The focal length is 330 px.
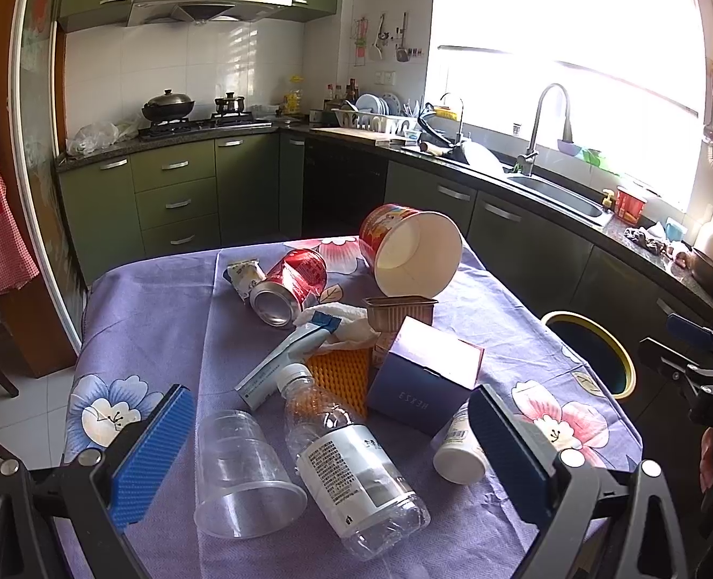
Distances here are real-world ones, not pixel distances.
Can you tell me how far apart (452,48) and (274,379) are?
6.099ft

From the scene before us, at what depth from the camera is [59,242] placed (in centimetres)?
103.7

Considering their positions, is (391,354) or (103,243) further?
(103,243)

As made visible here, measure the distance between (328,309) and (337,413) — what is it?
135 mm

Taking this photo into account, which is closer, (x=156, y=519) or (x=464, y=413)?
(x=156, y=519)

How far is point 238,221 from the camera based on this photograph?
6.053 feet

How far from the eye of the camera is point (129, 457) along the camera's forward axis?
2.37 inches

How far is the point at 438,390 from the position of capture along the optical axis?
253 millimetres

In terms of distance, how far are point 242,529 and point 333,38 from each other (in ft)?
7.997

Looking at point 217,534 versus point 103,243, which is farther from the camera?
point 103,243

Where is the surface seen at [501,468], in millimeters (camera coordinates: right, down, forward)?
(44, 52, 80)

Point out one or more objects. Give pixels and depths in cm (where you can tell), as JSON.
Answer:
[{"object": "clear bottle", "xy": [355, 461]}, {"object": "purple flowered tablecloth", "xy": [151, 332], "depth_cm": 34.5}, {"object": "paper bowl", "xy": [414, 259], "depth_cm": 45.5}, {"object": "clear cup", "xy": [242, 477]}, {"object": "crushed red can", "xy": [288, 286], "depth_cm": 36.1}, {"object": "white pill bottle", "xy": [457, 450], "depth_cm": 22.6}]

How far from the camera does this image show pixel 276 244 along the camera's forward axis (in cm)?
52.6

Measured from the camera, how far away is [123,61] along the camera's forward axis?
1253 mm

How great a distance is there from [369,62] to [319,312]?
1995mm

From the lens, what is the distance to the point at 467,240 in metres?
1.051

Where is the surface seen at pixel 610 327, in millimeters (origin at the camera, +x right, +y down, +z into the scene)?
(717, 98, 720)

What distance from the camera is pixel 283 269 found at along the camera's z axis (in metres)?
0.379
